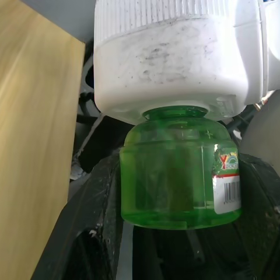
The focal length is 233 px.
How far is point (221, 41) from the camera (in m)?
0.066
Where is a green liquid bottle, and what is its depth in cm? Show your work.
Position in the image: (177, 175)
Opposite edges: (178, 105), (182, 230)
Size in the image = √((182 - 178)² + (230 - 105)²) = 125 px
Actual size ≈ 3.7 cm
Distance from the camera = focal length · actual size / size in the image = 233 · 3.7 / 125 = 6.9 cm
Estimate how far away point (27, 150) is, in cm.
25.9
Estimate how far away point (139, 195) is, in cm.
7.3
